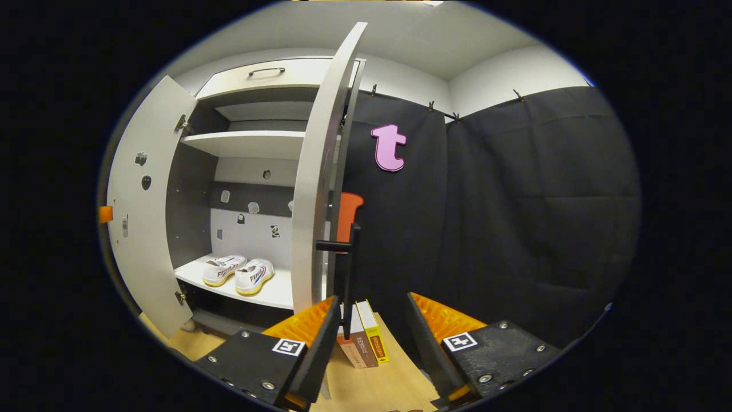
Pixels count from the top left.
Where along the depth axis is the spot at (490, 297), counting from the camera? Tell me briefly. Somewhere near 57.4 cm.
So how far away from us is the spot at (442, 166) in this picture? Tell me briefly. Maybe 93.7 cm.
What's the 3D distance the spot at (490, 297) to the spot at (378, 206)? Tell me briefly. Estimated: 72.8 cm.
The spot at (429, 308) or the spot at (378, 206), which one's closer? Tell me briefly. The spot at (429, 308) is closer.
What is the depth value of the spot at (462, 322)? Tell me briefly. I'd estimate 8.5 cm.
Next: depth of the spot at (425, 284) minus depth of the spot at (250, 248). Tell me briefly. Something like 30.9 cm.
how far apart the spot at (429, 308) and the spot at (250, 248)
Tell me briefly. Best guess: 70.0 cm.
